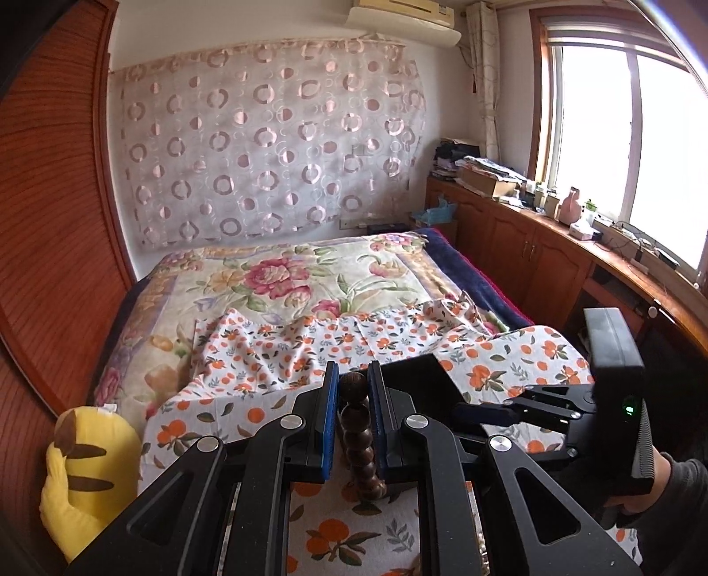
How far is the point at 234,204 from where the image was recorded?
172.8cm

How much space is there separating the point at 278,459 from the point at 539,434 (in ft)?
1.117

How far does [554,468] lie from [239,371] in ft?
2.167

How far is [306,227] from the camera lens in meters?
2.011

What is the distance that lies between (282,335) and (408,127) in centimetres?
184.7

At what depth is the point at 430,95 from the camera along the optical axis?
5.398ft

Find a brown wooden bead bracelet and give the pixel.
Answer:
[359,442]

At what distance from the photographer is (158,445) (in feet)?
0.753

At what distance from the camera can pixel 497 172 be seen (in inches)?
56.01

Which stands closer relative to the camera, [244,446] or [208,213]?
[244,446]

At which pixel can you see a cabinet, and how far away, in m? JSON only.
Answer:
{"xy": [552, 257], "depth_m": 1.129}

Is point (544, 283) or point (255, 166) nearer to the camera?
point (544, 283)

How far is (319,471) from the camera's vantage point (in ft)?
0.216

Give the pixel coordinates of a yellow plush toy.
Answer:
(83, 469)

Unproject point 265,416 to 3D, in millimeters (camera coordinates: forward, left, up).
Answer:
(285, 103, -134)

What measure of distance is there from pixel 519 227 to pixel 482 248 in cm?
35.2

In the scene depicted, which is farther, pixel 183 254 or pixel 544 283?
pixel 544 283

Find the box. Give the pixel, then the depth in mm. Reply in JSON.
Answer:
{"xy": [420, 380], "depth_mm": 303}

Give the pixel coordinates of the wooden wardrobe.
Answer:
(48, 221)

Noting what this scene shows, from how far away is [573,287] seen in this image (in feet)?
3.373

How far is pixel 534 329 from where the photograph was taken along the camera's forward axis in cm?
41.4

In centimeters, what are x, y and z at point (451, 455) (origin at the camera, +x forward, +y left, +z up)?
(6.2, -2.6, -4.2)
